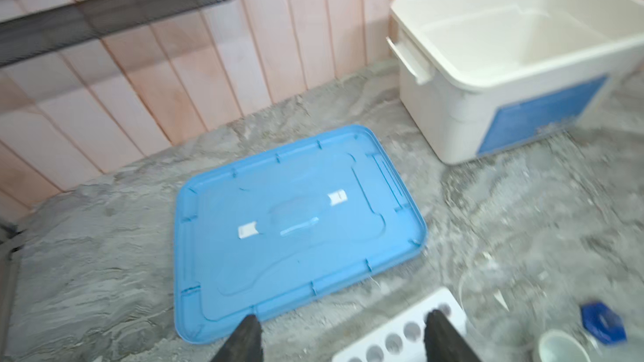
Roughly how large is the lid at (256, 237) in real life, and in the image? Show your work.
Physical size ~ 33.9 cm
Endpoints: (174, 270), (401, 180)
Size in the image = sqrt((401 - 174)**2 + (270 - 180)**2) = 244 px
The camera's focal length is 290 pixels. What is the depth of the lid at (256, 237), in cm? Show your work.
Depth = focal length * physical size / size in the image = 290 * 33.9 / 244 = 40.3 cm
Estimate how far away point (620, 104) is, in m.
0.53
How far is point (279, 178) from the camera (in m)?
0.48
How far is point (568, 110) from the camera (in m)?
0.45
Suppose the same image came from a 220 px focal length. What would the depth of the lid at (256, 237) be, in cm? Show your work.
Depth = focal length * physical size / size in the image = 220 * 33.9 / 244 = 30.6 cm
